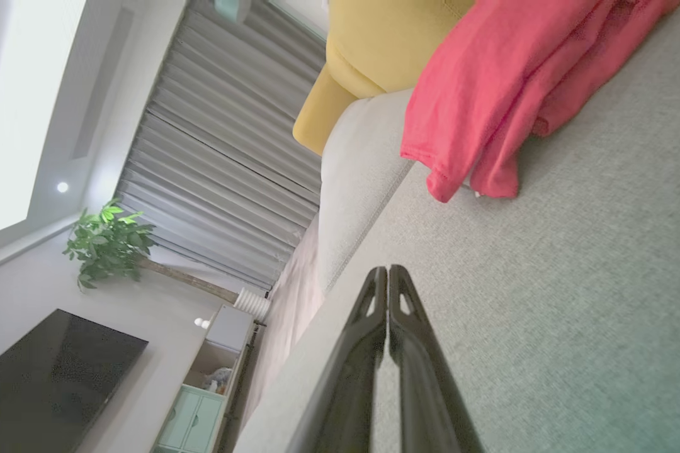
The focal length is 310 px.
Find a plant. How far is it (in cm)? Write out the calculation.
Position in the image: (107, 242)
Edges: (78, 260), (153, 227)
Span in the image = √((153 − 78)² + (260 − 227)²) = 82 px
Real span ≈ 72.9 cm
Depth = focal length × real span / span in the image = 310 × 72.9 / 82 = 275.6 cm
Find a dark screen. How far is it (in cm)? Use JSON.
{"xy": [51, 377], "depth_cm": 193.4}
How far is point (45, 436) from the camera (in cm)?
166.5
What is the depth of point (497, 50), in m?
0.209
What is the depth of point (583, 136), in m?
0.184
